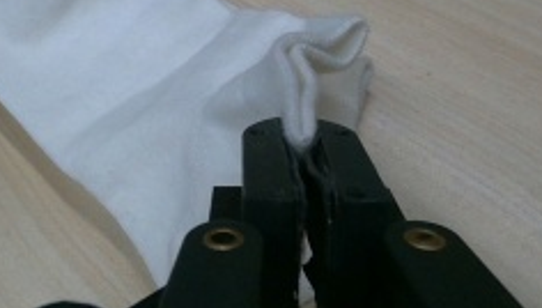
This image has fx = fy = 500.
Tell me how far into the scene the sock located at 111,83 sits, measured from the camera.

It's roughly 17.4 centimeters from the lens.

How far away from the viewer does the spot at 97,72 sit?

I'd estimate 17.6 centimeters.

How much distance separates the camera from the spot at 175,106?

Depth: 16.2 centimeters.

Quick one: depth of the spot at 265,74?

11.2 centimeters, roughly.

